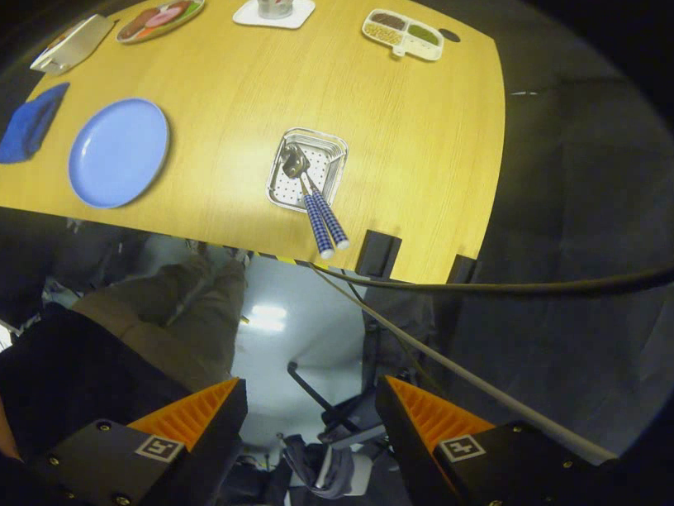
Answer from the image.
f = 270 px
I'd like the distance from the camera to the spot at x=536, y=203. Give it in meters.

That's 0.546 meters.

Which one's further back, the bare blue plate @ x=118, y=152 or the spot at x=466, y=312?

My answer is the spot at x=466, y=312.

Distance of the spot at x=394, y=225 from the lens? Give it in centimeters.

Roughly 41.9 centimeters from the viewpoint.

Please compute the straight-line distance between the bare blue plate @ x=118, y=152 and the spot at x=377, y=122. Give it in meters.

~0.411 meters

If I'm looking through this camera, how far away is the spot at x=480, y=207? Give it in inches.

About 17.2 inches.

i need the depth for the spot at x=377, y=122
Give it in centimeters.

I'd estimate 37.3 centimeters.

